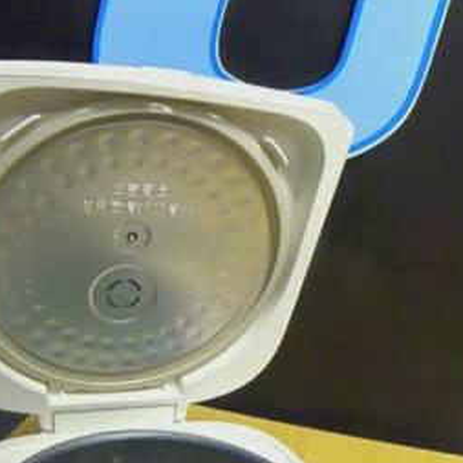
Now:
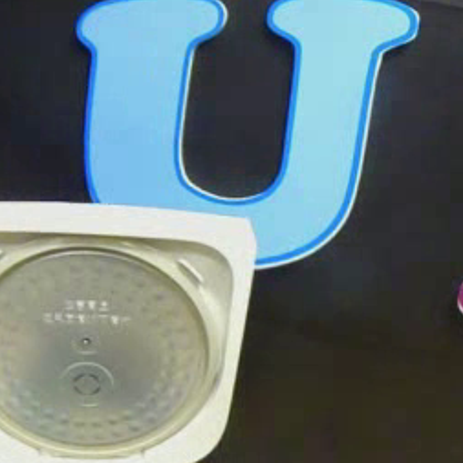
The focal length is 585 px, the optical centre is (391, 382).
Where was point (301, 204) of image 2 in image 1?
[359, 99]
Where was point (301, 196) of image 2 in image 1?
[359, 92]
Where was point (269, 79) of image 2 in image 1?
out of view
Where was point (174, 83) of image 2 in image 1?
out of view
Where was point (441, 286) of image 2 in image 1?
out of view
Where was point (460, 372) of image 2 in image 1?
out of view
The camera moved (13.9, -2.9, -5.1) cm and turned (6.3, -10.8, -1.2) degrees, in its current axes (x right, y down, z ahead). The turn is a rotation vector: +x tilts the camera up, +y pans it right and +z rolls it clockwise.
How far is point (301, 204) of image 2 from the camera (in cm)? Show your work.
Same point in image 1: (359, 99)
Lens distortion: too large to triangulate
Estimated depth ≈ 50.6 cm
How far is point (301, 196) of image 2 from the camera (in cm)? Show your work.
Same point in image 1: (359, 92)
Lens distortion: too large to triangulate
Estimated depth ≈ 50.2 cm
